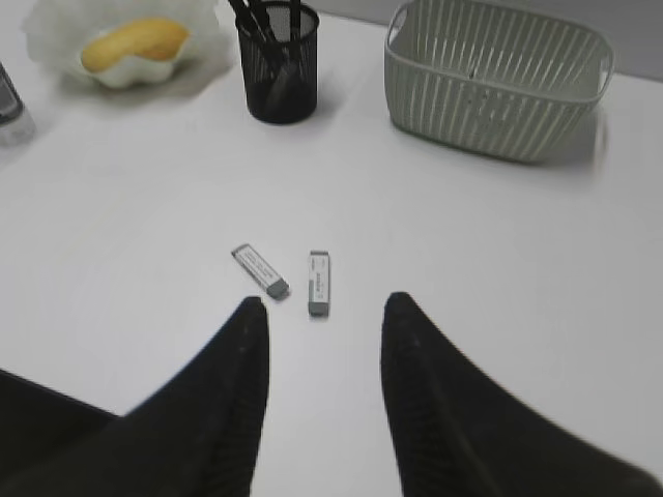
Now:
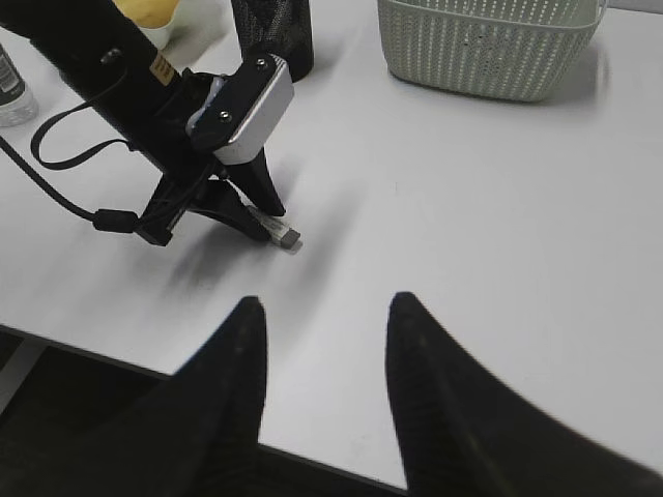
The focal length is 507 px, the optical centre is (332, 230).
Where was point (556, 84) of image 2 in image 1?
[555, 149]
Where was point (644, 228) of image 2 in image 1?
[635, 303]
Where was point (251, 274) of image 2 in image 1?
hidden
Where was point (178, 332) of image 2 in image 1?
[160, 383]
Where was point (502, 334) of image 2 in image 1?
hidden
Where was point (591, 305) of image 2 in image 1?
[578, 382]
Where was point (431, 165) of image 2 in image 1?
[427, 221]
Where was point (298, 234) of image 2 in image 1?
[287, 285]
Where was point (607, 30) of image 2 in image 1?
[608, 94]
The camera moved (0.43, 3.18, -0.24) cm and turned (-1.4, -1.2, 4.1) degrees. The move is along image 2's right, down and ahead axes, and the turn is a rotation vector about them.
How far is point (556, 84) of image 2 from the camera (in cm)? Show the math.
Same point in image 1: (555, 149)
Lens distortion: small
With the camera's turn undone = (555, 149) rotated by (1.4, 1.2, -4.1) degrees = (562, 119)
Disparity in y = 119 − 84 = 35 px
Pixels from centre = 119 − 230 = -111 px
Depth = (focal length × move down − pixels from centre × move ahead) / disparity = (507 × 3.18 − (-111) × (-0.24)) / 35 = (1612.26 − 26.64) / 35 = 1585.62 / 35 = 45.3 cm
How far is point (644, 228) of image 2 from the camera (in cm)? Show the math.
Same point in image 1: (635, 303)
Lens distortion: small
With the camera's turn undone = (635, 303) rotated by (1.4, 1.2, -4.1) degrees = (653, 269)
Disparity in y = 269 − 228 = 41 px
Pixels from centre = 269 − 230 = 39 px
Depth = (focal length × move down − pixels from centre × move ahead) / disparity = (507 × 3.18 − 39 × (-0.24)) / 41 = (1612.26 − (-9.36)) / 41 = 1621.62 / 41 = 39.6 cm
